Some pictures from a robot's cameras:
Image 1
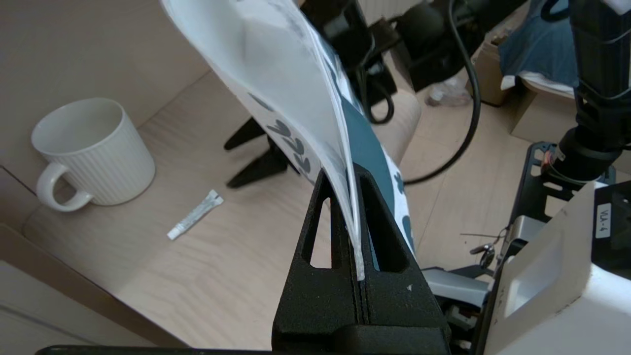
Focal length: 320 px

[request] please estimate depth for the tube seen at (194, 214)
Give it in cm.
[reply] 38.1
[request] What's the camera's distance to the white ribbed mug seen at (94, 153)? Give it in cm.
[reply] 33.6
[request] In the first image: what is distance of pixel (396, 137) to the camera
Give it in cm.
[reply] 46.7
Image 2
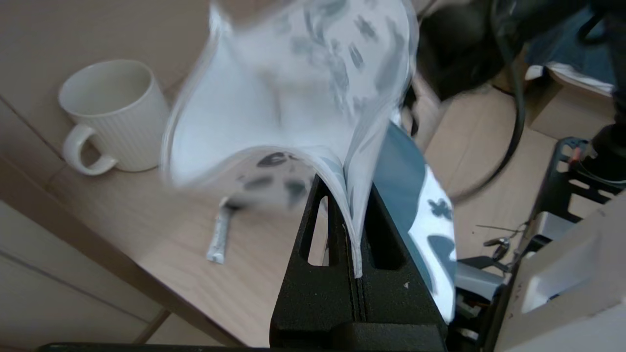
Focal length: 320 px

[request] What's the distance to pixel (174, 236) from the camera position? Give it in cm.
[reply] 34.0
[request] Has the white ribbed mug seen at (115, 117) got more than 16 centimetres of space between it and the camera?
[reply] yes
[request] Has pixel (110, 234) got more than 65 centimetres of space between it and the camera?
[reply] no
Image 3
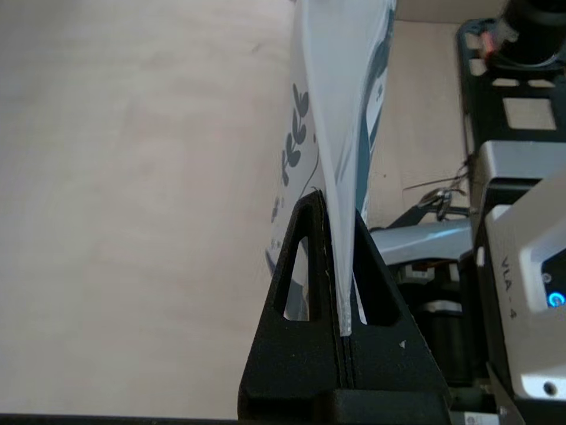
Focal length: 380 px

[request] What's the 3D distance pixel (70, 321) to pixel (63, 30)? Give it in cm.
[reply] 23.2
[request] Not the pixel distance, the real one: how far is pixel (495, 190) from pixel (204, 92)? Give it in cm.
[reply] 33.7
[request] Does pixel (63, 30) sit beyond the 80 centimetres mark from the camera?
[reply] no
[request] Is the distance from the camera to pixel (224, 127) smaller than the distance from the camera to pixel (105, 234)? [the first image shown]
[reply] no
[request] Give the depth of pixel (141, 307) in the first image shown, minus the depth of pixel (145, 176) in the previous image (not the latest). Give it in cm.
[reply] -5.9
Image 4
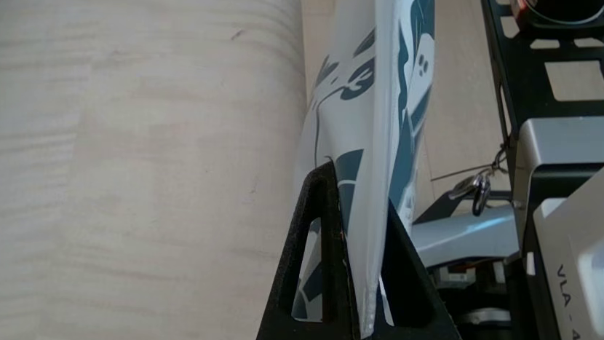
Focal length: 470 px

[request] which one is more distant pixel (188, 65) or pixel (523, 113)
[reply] pixel (523, 113)
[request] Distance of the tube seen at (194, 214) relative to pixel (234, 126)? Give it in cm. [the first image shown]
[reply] 15.2
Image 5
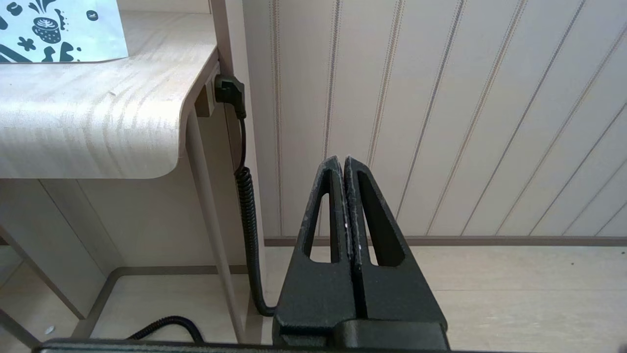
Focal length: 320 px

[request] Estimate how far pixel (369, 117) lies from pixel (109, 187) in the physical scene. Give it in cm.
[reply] 73.9
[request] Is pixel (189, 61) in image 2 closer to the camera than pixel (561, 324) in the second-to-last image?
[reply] no
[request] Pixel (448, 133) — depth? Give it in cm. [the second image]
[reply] 137.6
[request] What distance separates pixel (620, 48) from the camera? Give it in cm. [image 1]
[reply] 36.7
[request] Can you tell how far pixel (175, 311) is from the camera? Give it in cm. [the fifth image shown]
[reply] 108.0
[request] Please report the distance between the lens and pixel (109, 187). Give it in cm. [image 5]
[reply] 86.0
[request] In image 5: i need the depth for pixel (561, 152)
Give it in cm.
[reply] 95.7
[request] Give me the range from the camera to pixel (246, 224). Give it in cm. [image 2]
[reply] 34.7
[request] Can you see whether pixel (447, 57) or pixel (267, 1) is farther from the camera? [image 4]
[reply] pixel (447, 57)
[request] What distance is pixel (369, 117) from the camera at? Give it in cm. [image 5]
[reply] 86.8
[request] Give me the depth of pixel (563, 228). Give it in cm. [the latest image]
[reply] 128.1
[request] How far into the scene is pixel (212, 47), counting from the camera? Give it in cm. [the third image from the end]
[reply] 30.2
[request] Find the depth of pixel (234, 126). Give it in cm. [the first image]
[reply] 47.3
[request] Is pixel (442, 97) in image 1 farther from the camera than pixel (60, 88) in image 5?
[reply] yes
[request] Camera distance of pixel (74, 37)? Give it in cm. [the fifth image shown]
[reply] 37.3
